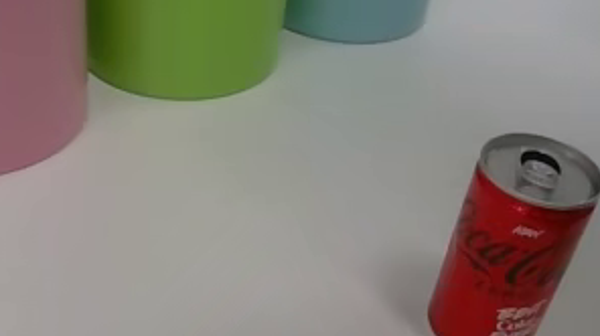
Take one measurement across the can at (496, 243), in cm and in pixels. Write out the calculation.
Real size ≈ 5.1 cm
Edges: (454, 228), (566, 270)
Apparent size = √((566 − 454)² + (270 − 228)²) = 120 px
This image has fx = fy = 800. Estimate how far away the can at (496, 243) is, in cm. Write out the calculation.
Depth = focal length × real size ÷ apparent size = 800 × 5.1 ÷ 120 = 34.0 cm
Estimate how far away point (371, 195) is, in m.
0.486
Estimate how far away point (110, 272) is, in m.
0.417
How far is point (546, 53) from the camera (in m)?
0.652
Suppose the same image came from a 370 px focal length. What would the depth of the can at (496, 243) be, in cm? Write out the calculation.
Depth = focal length × real size ÷ apparent size = 370 × 5.1 ÷ 120 = 15.7 cm
